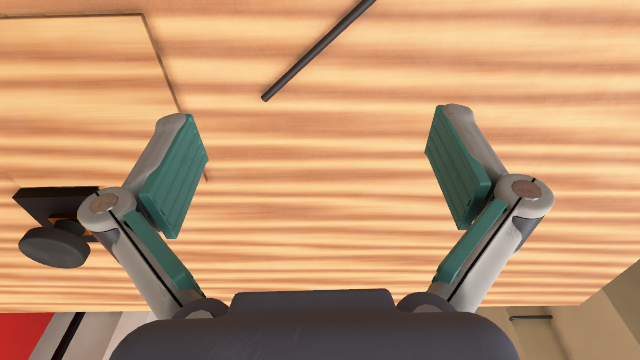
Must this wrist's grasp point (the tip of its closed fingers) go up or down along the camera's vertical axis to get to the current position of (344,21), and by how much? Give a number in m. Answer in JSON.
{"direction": "up", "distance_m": 0.146}

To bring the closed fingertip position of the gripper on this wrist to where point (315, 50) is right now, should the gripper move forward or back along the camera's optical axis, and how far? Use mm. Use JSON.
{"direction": "forward", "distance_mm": 220}

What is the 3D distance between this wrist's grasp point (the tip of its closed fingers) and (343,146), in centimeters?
33.3

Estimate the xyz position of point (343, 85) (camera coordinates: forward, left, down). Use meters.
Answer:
(0.395, -0.029, -0.118)

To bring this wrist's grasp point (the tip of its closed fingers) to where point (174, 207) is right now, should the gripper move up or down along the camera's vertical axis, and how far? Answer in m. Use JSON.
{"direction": "down", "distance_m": 0.030}

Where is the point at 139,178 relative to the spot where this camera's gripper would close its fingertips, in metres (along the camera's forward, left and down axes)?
(-0.035, 0.055, 0.020)

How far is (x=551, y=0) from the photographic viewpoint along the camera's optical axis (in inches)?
12.92

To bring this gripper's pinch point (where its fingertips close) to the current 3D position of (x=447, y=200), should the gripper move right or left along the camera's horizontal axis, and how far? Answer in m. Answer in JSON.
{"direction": "right", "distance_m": 0.049}

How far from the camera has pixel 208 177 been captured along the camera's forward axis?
508mm

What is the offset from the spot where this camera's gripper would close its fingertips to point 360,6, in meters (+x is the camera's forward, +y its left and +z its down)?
(0.188, -0.043, -0.156)

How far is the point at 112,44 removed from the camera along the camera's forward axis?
0.348 metres

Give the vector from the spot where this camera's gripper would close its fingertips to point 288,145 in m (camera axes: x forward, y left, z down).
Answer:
(0.328, 0.044, -0.030)

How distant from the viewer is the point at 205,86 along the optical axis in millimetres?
395

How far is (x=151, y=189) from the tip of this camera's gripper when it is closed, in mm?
66

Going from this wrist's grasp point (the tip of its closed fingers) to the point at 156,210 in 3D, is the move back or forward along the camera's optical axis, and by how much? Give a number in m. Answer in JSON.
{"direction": "back", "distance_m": 0.034}

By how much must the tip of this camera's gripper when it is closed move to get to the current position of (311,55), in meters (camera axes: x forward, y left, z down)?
(0.223, 0.007, -0.120)

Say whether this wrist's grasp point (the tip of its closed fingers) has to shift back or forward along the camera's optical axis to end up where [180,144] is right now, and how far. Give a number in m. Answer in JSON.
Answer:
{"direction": "back", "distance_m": 0.019}

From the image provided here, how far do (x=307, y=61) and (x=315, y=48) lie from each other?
0.057 feet

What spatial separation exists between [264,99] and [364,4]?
15.8 cm
